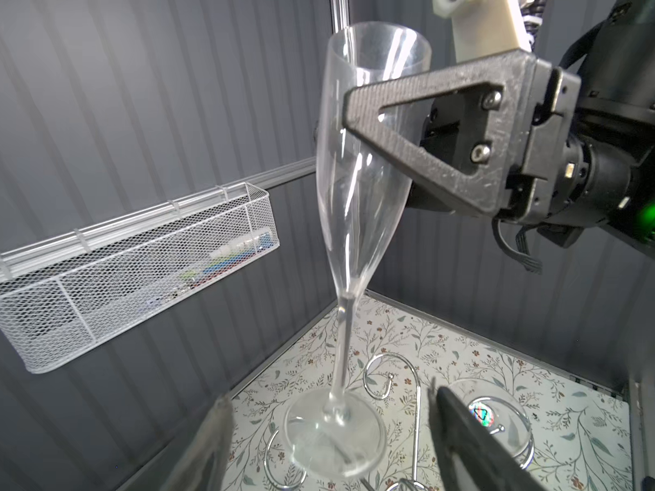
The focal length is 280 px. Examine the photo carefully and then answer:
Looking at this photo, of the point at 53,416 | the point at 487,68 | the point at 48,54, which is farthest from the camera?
the point at 53,416

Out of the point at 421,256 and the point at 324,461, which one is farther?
the point at 421,256

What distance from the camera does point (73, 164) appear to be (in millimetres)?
415

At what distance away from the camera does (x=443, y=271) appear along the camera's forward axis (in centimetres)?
80.4

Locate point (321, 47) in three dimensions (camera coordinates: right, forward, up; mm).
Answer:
(-16, 710, 479)

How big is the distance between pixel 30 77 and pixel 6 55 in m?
0.026

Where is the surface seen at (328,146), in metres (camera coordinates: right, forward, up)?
(0.001, 0.131, 0.044)

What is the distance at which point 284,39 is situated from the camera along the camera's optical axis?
0.625m

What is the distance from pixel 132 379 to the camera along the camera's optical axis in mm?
545

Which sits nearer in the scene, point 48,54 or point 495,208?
point 495,208

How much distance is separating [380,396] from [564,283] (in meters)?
0.481

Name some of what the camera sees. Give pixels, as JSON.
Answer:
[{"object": "wine glass", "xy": [344, 237]}]

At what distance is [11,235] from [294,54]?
1.997ft

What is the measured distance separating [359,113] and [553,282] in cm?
72.8

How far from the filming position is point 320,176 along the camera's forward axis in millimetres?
141

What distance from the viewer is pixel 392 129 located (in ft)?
0.431

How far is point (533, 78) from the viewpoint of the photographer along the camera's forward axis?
117 millimetres

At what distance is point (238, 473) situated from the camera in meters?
0.542
